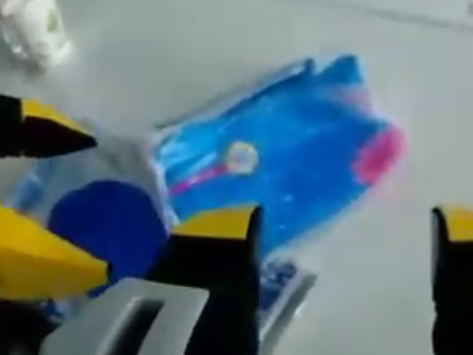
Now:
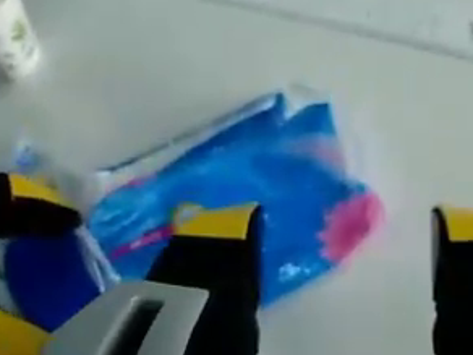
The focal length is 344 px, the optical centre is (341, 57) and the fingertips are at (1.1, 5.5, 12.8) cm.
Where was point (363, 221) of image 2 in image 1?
[389, 150]
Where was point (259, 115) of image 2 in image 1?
[292, 78]
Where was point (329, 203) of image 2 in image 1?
[359, 139]
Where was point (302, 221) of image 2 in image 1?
[335, 156]
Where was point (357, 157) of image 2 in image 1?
[382, 101]
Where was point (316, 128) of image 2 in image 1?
[345, 79]
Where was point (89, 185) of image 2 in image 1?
[142, 144]
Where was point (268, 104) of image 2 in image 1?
[298, 69]
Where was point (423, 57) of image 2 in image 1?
[429, 30]
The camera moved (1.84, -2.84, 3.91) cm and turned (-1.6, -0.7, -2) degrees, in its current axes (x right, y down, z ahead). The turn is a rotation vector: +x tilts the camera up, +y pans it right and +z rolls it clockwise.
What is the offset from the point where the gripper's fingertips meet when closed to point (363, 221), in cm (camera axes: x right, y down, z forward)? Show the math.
Same point in image 1: (389, 150)
Lens distortion: too large to triangulate
Estimated depth: about 14.5 cm
Right of the camera: about 1.0 cm
Down from the camera: about 7.5 cm
Offset = (right, down, depth) - fingertips = (1.0, 7.5, 14.5) - (1.1, 5.5, 12.8) = (-0.1, 2.0, 1.7) cm
Between the fingers? no
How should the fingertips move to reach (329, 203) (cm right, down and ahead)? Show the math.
Same point in image 1: (359, 139)
Lens distortion: too large to triangulate
Estimated depth: about 15.4 cm
Right of the camera: about -0.6 cm
Down from the camera: about 7.0 cm
Offset = (right, down, depth) - fingertips = (-0.6, 7.0, 15.4) - (1.1, 5.5, 12.8) = (-1.7, 1.5, 2.6) cm
Between the fingers? no
